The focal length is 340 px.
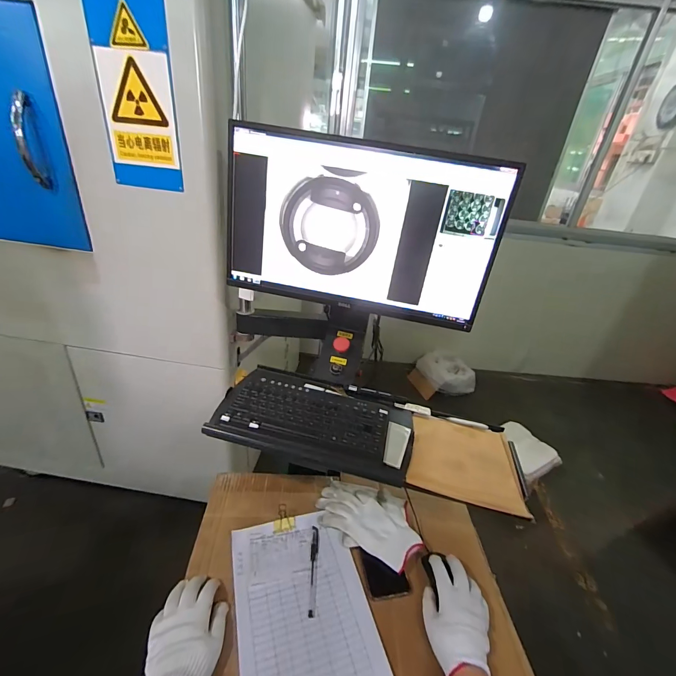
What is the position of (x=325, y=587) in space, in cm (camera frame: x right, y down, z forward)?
(-2.2, 43.3, 58.8)

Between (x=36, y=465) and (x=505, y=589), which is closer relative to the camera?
(x=36, y=465)

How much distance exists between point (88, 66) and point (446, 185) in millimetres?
739

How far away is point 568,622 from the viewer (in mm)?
1156

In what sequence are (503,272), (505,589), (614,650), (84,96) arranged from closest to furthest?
(84,96), (614,650), (505,589), (503,272)

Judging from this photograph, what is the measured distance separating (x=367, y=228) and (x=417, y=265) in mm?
125

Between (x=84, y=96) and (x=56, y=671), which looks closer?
(x=84, y=96)

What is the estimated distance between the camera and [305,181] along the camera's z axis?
0.660 meters

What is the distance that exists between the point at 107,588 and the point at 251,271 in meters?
1.367

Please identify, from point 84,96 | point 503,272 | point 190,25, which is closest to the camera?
point 190,25

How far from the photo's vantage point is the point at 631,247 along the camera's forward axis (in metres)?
1.851

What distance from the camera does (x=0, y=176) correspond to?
1330 millimetres

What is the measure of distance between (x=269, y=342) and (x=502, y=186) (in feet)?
3.815

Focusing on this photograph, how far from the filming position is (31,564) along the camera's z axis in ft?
4.019

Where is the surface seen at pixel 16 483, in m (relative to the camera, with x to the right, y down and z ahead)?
(-1.269, 0.575, 1.334)

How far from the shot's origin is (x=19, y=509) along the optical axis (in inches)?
50.44

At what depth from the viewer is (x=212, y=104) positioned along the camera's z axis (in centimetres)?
68.3

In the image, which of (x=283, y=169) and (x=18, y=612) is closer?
(x=283, y=169)

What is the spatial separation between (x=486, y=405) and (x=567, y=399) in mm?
452

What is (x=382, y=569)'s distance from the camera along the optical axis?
24.36 inches

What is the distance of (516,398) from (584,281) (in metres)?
0.817

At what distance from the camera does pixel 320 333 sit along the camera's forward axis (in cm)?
89.0

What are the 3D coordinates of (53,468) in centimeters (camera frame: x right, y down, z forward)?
(-100.2, 45.8, 119.1)
